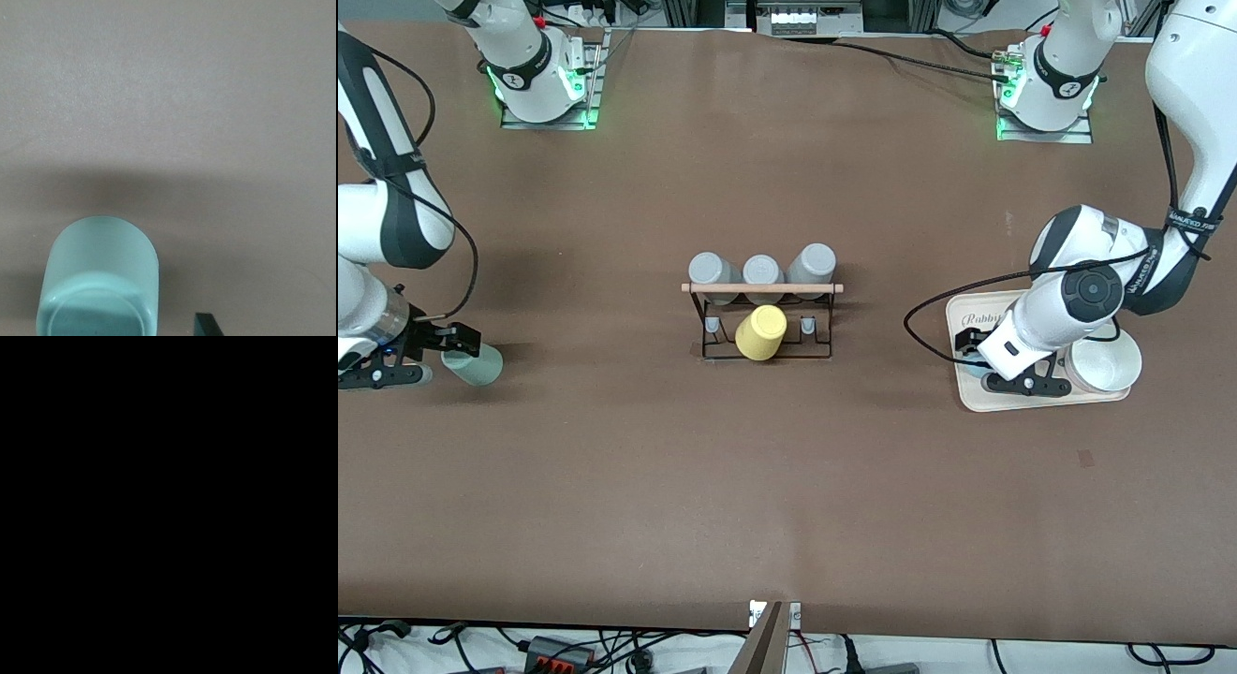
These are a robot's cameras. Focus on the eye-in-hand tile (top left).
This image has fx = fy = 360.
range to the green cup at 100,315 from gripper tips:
0.5 cm
